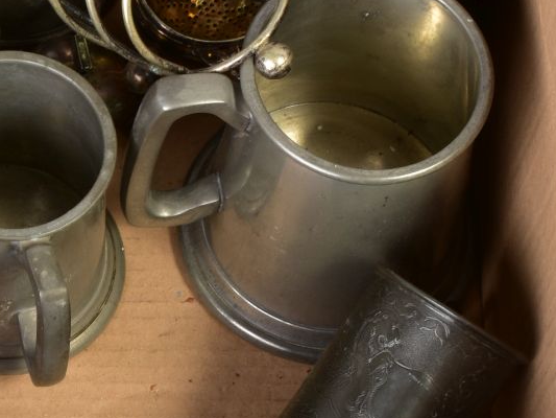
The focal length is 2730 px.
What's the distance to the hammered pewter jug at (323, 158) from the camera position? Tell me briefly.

Looks like 0.932 metres.

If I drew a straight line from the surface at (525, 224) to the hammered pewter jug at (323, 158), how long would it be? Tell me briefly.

Close to 0.074 metres.

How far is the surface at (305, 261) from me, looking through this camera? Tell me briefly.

The surface at (305, 261) sits about 0.929 metres away.

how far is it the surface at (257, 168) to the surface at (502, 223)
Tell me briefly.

Roughly 0.102 metres in a straight line.

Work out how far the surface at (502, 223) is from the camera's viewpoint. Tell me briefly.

It's about 0.957 metres away.

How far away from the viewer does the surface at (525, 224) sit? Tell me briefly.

Close to 0.938 metres.

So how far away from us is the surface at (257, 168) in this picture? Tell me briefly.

0.914 metres, roughly.

